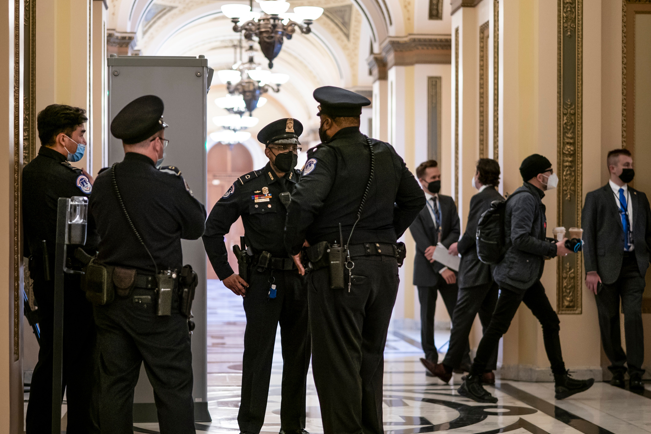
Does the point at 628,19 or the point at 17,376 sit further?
the point at 628,19

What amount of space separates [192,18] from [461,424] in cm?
1379

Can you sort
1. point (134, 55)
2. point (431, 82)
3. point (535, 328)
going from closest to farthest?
point (134, 55) < point (535, 328) < point (431, 82)

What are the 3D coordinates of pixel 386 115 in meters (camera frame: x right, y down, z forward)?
(0.82, -1.37, 12.60)

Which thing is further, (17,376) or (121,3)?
(121,3)

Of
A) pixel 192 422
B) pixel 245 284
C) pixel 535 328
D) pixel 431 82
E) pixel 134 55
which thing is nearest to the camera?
pixel 192 422

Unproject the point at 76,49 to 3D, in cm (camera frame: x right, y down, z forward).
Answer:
(-187, -126, 696)

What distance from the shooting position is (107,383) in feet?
11.8

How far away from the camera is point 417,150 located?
37.4ft

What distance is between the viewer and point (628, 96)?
7114 millimetres

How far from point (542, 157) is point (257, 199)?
7.15 feet

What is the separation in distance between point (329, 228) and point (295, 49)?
17.4m

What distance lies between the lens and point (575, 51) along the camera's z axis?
6.96 m

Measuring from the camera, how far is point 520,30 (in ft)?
23.0

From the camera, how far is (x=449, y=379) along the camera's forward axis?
6472 mm

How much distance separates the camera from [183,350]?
359cm

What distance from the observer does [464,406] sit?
19.0ft

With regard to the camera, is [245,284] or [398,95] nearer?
[245,284]

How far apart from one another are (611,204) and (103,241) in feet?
13.5

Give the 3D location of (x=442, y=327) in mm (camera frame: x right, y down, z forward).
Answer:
(1409, 1332, 11125)

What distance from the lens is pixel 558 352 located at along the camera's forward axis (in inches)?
235

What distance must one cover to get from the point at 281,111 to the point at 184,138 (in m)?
22.2

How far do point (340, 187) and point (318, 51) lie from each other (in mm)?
16313
